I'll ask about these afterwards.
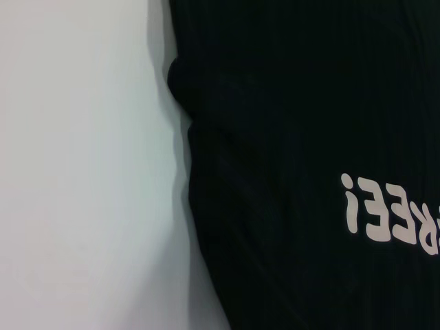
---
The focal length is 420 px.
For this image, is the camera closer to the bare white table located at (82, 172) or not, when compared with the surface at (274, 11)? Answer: yes
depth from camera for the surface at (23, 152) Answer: 196 mm
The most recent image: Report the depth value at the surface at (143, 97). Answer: 251 mm
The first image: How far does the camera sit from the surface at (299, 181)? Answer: 298 mm
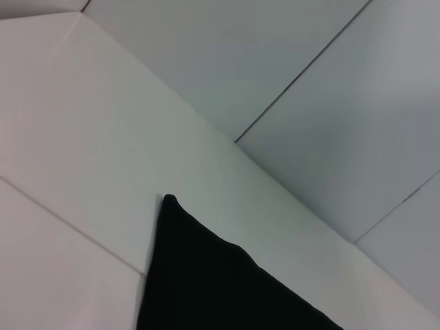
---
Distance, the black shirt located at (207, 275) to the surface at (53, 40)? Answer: 392 mm
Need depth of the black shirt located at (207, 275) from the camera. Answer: 390 mm
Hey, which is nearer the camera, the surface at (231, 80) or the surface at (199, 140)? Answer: the surface at (199, 140)
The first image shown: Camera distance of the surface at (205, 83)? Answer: 258 mm
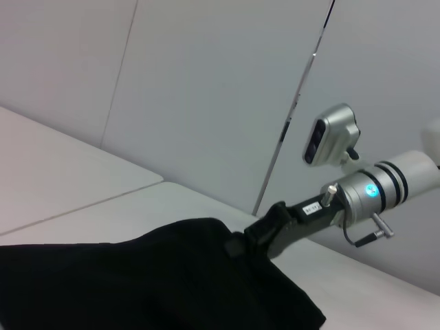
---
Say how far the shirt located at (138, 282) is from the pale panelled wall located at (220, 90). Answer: 511 mm
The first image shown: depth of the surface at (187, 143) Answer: 260 mm
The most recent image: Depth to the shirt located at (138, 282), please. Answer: 437 mm
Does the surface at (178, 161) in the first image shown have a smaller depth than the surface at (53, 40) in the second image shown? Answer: yes
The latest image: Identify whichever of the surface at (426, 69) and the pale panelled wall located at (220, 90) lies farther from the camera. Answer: the pale panelled wall located at (220, 90)
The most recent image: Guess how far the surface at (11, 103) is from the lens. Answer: 1026 mm
